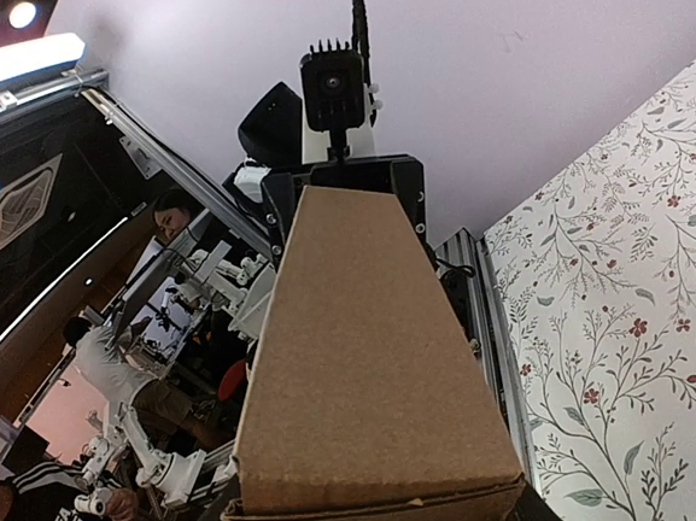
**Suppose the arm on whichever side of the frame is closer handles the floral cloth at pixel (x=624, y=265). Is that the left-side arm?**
no

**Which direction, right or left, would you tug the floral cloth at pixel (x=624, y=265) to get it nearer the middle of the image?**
left

